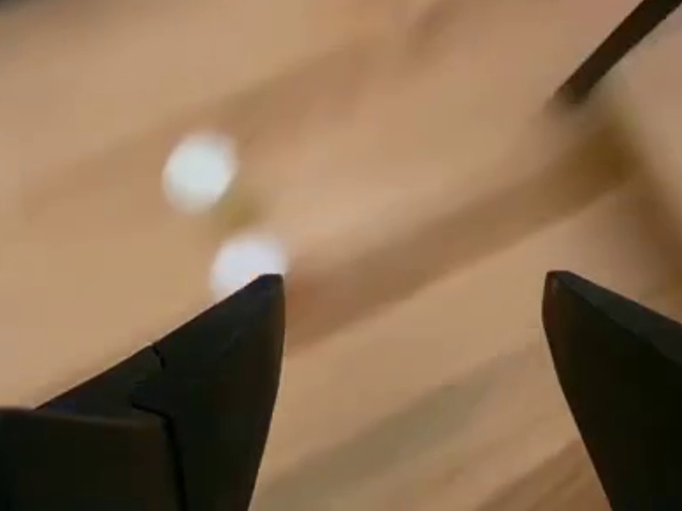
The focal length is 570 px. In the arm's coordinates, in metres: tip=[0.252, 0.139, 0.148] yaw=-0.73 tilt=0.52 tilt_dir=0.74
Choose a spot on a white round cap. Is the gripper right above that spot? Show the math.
White round cap: pixel (253, 253)
Going straight down, the gripper lands at: (366, 299)
Offset right in the picture ≈ -0.053 m
Offset up in the picture ≈ 0.022 m
Picture right, in the arm's axes = (cos(yaw), sin(yaw)) = (cos(-0.73), sin(-0.73)) = (0.745, -0.667)
Picture up, in the arm's axes = (-sin(yaw), cos(yaw)) = (0.667, 0.745)
Move = offset right * picture right + offset up * picture up = -0.053 * (0.745, -0.667) + 0.022 * (0.667, 0.745) = (-0.025, 0.052) m
Goal = tip + move = (0.252, 0.139) + (-0.025, 0.052) = (0.227, 0.191) m
Length of the move = sqrt((-0.025)^2 + 0.052^2) = 0.058 m
Lined up (within 0.02 m)? 0.058 >= 0.02, so no
